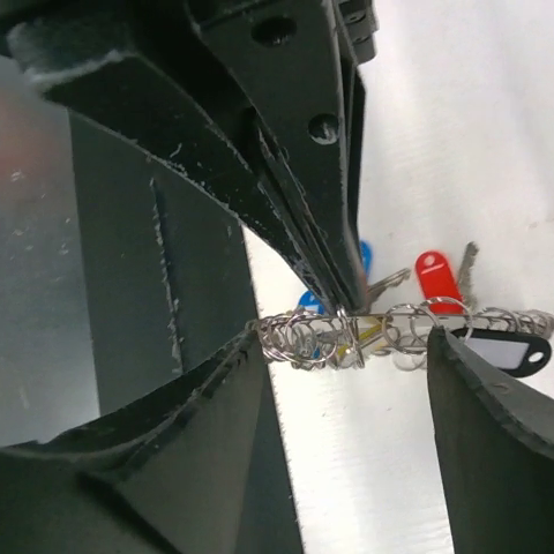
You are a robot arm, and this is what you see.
0.05 m forward along the gripper axis — would that still leave it short of the red key seen at (434, 271)? (yes/no) -> Yes
Let me know the depth of the black plastic name tag seen at (515, 352). -> About 0.192 m from the camera.
Which side would I find the black plastic name tag seen at (515, 352) on relative to my fingers, left or right? -> For the black plastic name tag seen at (515, 352), it's right.
Is the red key seen at (434, 271) leftwards compared to the claw? (yes/no) -> No
